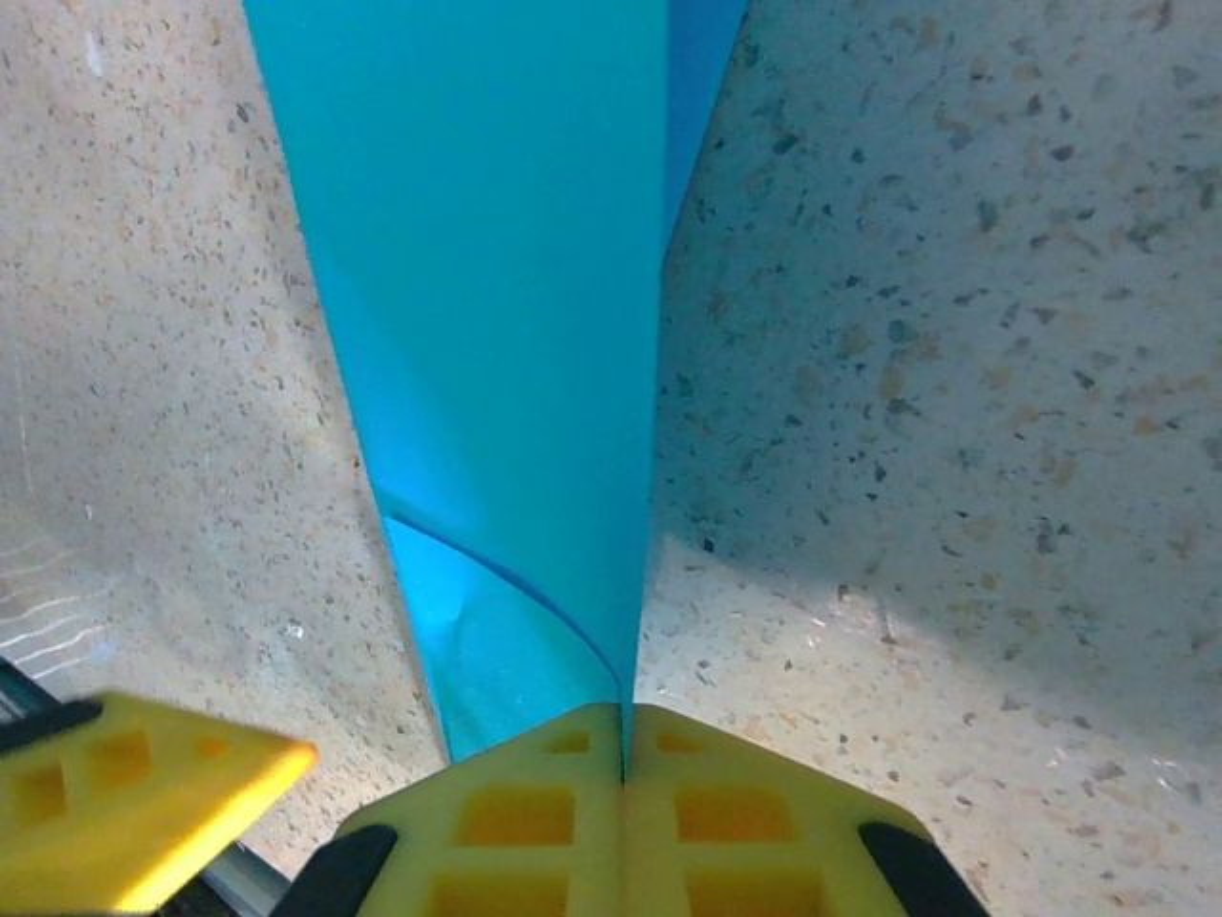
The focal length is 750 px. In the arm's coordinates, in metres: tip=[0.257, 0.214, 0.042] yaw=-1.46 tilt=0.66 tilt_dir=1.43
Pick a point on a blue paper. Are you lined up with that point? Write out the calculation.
Blue paper: at (478, 148)
Spot straight below the gripper: (752, 631)
Error right in the image ≈ -0.049 m
Error up in the image ≈ 0.074 m
Image right, in the arm's axes = (cos(yaw), sin(yaw)) = (cos(-1.46), sin(-1.46)) = (0.111, -0.994)
Image up, in the arm's axes = (-sin(yaw), cos(yaw)) = (0.994, 0.111)
Move = error right × image right + error up × image up = -0.049 × (0.111, -0.994) + 0.074 × (0.994, 0.111) = (0.068, 0.057) m
New position = tip + move = (0.257, 0.214) + (0.068, 0.057) = (0.325, 0.271) m
Length of the move = √(0.068² + 0.057²) = 0.089 m
Lined up (within 0.02 m)? 0.089 ≥ 0.02, so no
